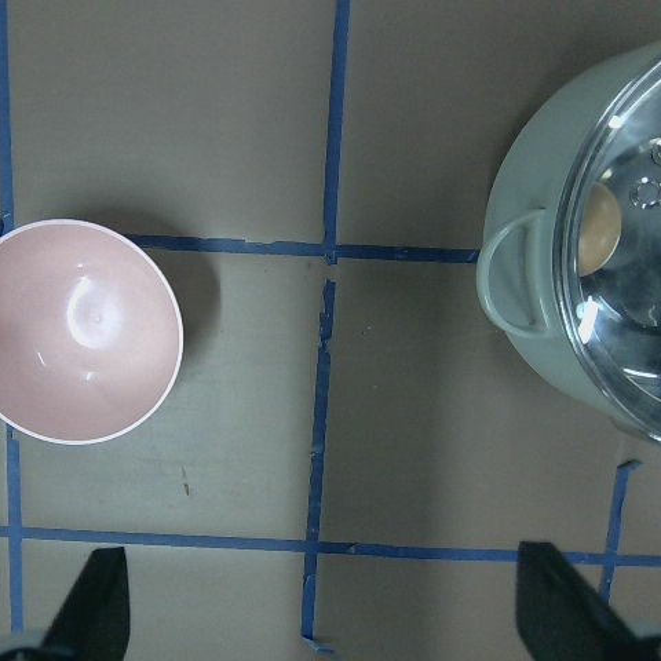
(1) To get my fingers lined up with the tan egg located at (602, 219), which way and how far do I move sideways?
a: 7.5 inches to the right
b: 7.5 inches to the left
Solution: a
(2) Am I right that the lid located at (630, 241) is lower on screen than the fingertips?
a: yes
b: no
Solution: b
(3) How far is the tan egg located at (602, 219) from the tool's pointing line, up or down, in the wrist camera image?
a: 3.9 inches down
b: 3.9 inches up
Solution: b
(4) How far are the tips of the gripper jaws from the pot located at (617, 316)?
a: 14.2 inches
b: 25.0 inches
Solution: a
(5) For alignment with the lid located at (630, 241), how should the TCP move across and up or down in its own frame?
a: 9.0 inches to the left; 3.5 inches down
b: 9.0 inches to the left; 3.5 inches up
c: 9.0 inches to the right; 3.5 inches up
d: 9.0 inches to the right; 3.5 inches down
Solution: c
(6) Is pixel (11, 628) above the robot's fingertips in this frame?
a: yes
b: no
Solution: b
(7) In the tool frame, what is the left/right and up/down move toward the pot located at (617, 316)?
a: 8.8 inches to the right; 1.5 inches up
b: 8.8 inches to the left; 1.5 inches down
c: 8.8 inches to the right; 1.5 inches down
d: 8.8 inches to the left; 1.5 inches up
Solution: a
